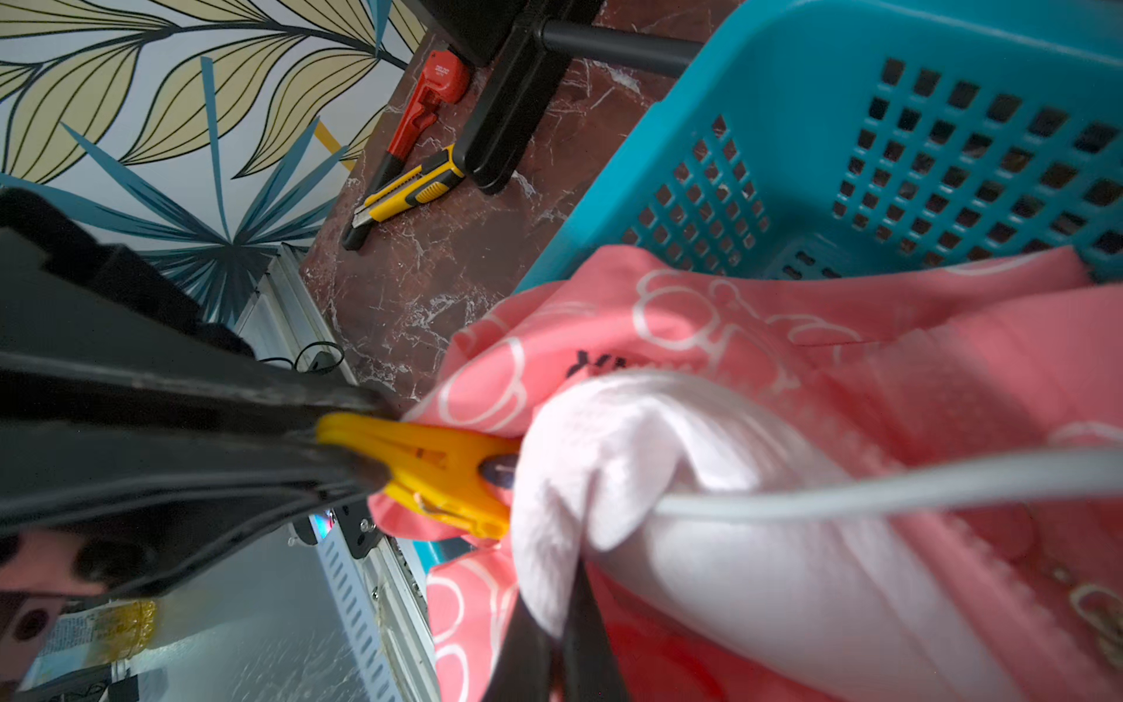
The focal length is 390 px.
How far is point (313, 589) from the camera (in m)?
0.374
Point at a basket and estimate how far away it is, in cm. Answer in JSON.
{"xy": [860, 137], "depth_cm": 15.8}
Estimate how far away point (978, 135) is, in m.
0.131
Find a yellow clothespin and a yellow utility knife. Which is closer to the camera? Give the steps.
Yellow clothespin: pixel (434, 459), depth ≈ 9.0 cm
Yellow utility knife: pixel (419, 186), depth ≈ 37.6 cm
Depths: 9.0 < 37.6
Answer: yellow clothespin
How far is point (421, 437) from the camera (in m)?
0.089
